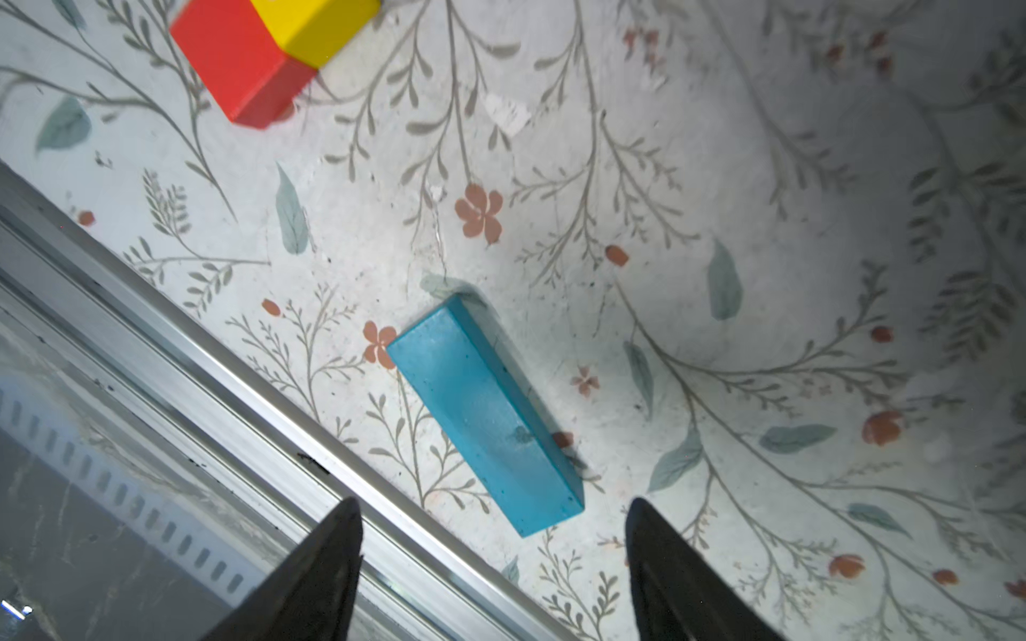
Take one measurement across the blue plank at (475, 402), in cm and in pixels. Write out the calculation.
Actual size: about 9.0 cm
Endpoints: (420, 320), (557, 522)
Size in the image = sqrt((557 - 420)^2 + (522 - 320)^2) = 244 px
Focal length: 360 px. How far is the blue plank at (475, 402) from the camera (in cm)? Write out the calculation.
Distance = focal length * actual size / size in the image = 360 * 9.0 / 244 = 13.3 cm
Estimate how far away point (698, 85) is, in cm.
10.6
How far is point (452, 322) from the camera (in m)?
0.12
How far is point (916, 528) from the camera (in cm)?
13.1
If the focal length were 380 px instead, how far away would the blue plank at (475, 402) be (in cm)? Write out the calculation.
Distance = focal length * actual size / size in the image = 380 * 9.0 / 244 = 14.0 cm
